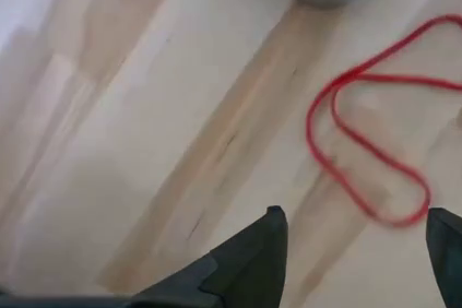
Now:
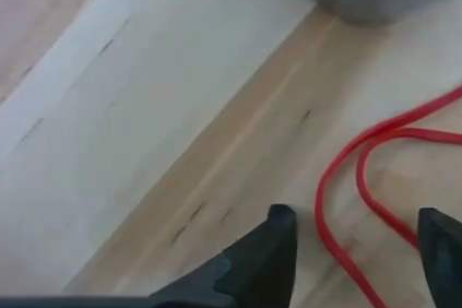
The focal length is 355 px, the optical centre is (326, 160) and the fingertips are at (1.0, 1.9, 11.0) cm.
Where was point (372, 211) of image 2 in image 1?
[346, 133]
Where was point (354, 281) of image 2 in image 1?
[338, 183]
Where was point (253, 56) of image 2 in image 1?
[258, 36]
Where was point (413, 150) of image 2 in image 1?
[369, 89]
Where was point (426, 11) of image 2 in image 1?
out of view
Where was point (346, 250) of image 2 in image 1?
[330, 162]
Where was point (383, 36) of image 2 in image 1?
[341, 15]
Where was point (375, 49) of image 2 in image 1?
[336, 24]
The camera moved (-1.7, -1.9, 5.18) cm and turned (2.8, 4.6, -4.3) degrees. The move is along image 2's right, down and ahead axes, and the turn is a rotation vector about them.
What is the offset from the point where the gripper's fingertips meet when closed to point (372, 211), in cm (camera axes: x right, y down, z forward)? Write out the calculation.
Match in image 1: (346, 133)
Lens distortion: small
Without the rotation = (346, 133) rotated by (-2.8, -4.6, 4.3) degrees = (319, 151)
Disparity in y = 151 - 211 = -60 px
Pixels from centre = 151 - 160 = -9 px
Depth = (focal length · move down - pixels from centre · move ahead) / disparity = (355 · (-1.9) - (-9) · 5.18) / (-60) = (-674.5 - (-46.62)) / (-60) = -627.88 / (-60) = 10.5 cm
Right of the camera = (x - centre x) · depth / focal length = (372 - 326) · 10.5 / 355 = 1.4 cm
Down from the camera = (y - centre y) · depth / focal length = (211 - 160) · 10.5 / 355 = 1.5 cm
From the fingertips = (right, down, depth) - fingertips = (1.4, 1.5, 10.5) - (1.0, 1.9, 11.0) = (0.4, -0.4, -0.5) cm
If I closed now, would that point be between the fingertips? yes
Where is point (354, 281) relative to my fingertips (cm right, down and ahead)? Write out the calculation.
Match in image 1: (338, 183)
Lens distortion: small
Without the rotation = (338, 183) rotated by (-2.8, -4.6, 4.3) degrees = (307, 200)
Disparity in y = 200 - 281 = -81 px
Pixels from centre = 200 - 160 = 40 px
Depth = (focal length · move down - pixels from centre · move ahead) / disparity = (355 · (-1.9) - 40 · 5.18) / (-81) = (-674.5 - 207.2) / (-81) = -881.7 / (-81) = 10.9 cm
Right of the camera = (x - centre x) · depth / focal length = (354 - 326) · 10.9 / 355 = 0.9 cm
Down from the camera = (y - centre y) · depth / focal length = (281 - 160) · 10.9 / 355 = 3.7 cm
From the fingertips = (right, down, depth) - fingertips = (0.9, 3.7, 10.9) - (1.0, 1.9, 11.0) = (-0.1, 1.8, -0.1) cm
If I closed now, would that point be between the fingertips? maybe
